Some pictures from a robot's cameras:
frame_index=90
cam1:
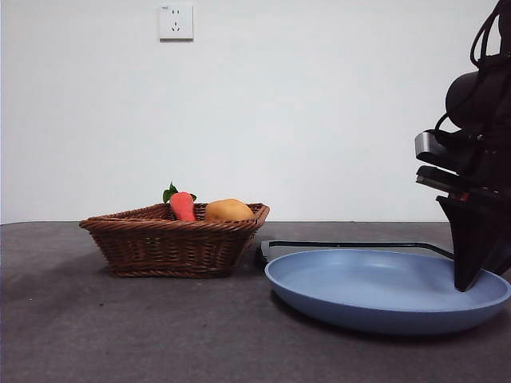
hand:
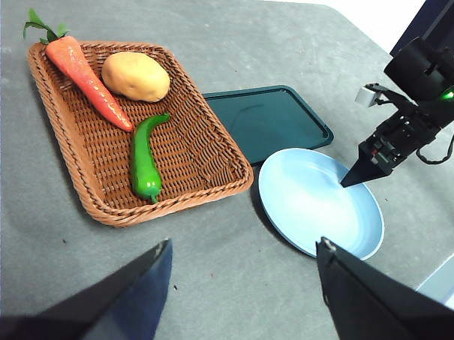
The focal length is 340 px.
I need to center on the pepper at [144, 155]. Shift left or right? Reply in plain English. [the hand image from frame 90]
From what I can see, left.
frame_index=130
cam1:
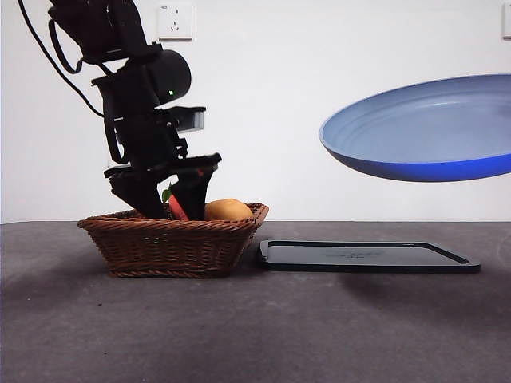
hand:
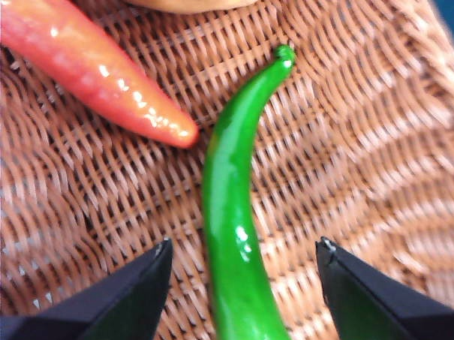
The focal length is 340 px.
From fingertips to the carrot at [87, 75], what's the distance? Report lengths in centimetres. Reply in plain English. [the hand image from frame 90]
Approximately 38.9 cm.
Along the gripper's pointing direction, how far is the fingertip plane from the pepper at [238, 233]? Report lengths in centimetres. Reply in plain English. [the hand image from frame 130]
About 1.1 cm.
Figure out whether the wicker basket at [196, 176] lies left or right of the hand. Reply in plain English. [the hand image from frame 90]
Easy: left.
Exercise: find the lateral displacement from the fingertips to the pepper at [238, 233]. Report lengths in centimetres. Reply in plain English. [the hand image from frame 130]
It comes to 0.3 cm left.
